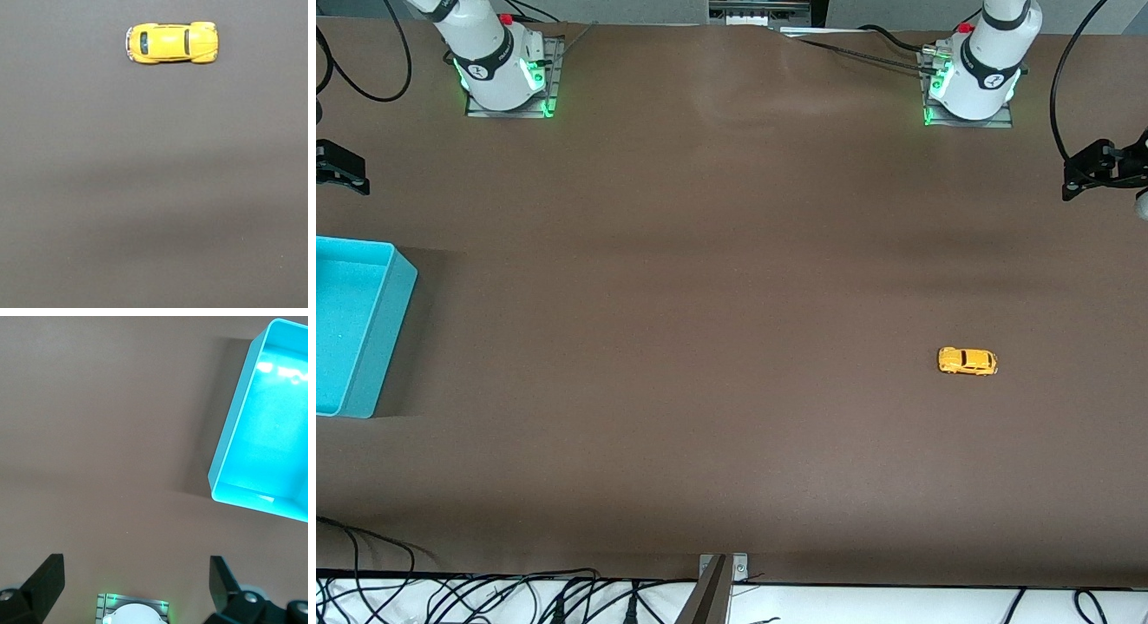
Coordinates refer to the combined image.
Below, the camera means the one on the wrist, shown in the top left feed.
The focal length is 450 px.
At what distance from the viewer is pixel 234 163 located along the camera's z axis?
578mm

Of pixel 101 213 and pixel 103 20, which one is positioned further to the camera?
pixel 101 213

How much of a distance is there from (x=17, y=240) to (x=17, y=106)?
18.0 centimetres

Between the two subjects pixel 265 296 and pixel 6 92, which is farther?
pixel 265 296

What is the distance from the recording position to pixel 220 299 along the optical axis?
2.037 feet

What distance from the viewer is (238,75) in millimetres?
553

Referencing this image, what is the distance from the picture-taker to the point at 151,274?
61.6 cm

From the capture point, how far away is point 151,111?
0.568 meters

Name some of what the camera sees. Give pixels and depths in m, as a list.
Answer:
- car (173,44): 0.518 m

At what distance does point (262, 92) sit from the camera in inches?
21.91

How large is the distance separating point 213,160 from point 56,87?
21.8 cm

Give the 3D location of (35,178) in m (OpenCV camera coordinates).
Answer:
(-0.152, 0.032, 0.593)

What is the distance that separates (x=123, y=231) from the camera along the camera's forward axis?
0.604 m

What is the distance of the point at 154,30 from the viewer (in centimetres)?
52.1

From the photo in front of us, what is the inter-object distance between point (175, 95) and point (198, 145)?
70 mm

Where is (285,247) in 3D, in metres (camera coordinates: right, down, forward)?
(0.180, 0.127, 0.600)

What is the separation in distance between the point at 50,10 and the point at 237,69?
0.238m
